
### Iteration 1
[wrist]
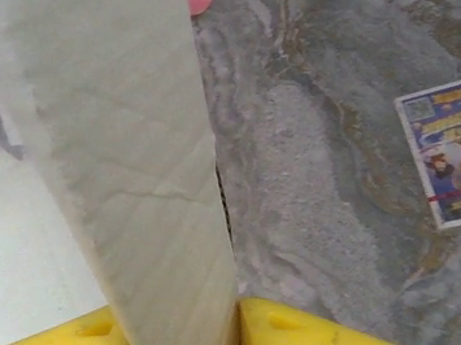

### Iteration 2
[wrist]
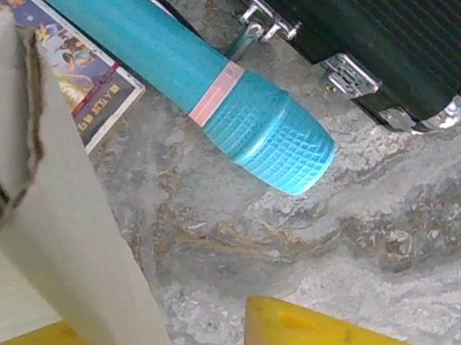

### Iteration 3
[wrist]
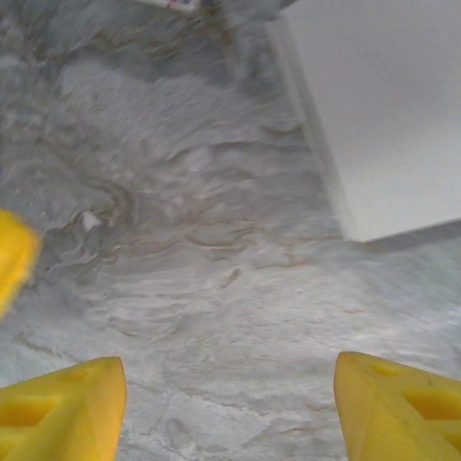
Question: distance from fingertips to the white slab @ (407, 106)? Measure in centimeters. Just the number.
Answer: 17.1

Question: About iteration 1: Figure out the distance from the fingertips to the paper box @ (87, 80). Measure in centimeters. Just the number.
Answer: 5.9

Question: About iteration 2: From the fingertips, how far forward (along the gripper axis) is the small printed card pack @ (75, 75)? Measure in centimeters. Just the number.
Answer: 17.4

